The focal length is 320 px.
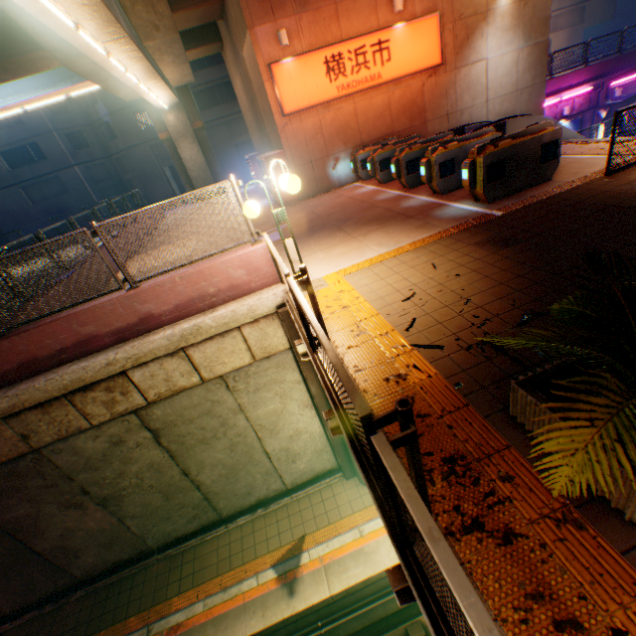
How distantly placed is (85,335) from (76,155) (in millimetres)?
34841

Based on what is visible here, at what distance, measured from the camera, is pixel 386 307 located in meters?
4.82

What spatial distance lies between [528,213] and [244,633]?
10.7 metres

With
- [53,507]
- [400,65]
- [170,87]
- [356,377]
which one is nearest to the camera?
[356,377]

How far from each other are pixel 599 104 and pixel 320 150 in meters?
18.7

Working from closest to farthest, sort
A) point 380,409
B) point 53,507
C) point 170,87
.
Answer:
point 380,409 → point 53,507 → point 170,87

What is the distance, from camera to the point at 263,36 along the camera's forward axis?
10969mm

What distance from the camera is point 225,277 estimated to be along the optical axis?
6.25 metres

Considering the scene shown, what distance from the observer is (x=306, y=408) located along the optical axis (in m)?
8.12

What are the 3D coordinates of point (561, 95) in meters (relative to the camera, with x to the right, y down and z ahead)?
(14.48, -13.18, 18.88)

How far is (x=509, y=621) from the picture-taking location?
1.77 m

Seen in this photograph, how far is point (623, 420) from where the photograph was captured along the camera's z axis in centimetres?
164

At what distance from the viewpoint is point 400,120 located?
13328 mm

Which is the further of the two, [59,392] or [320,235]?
[320,235]

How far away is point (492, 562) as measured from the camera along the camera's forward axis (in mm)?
1998

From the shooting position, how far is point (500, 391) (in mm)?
3039

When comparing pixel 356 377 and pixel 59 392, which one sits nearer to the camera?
pixel 356 377

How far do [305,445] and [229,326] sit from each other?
4.32 m

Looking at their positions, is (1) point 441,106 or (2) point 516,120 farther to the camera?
(1) point 441,106

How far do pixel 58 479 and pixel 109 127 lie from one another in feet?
119

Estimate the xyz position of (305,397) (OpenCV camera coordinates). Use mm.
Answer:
(-310, 1971, 7934)

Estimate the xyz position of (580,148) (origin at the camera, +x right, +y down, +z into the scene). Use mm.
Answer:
(7271, -4687, 8797)

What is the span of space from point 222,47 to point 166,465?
21946mm
